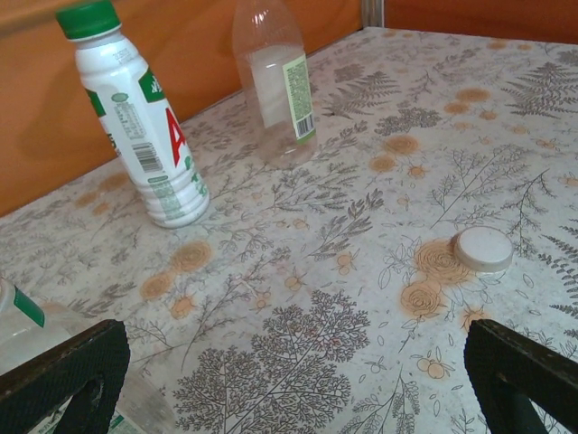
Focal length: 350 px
Prompt: which one closer to camera, the spot at pixel (199, 252) or the spot at pixel (130, 88)?
Response: spot at pixel (130, 88)

Prompt: Which of the two, the spot at pixel (288, 64) or the spot at pixel (227, 193), is further from the camera?
Response: spot at pixel (227, 193)

Prompt: Please verify whether the lens is less than 0.31 m from the spot at pixel (180, 95).
Response: No.

Prompt: Of the spot at pixel (468, 95) and the spot at pixel (309, 400), which one is farther from the camera?
Response: spot at pixel (468, 95)

Prompt: If I drew a straight line from the spot at pixel (227, 193) to the spot at pixel (309, 400), how long would it be in meters? Leave out the unit.
Response: 0.238

Prompt: Distance from the spot at pixel (199, 252) to the spot at pixel (288, 64) in meters? Leave out the unit.
Response: 0.196

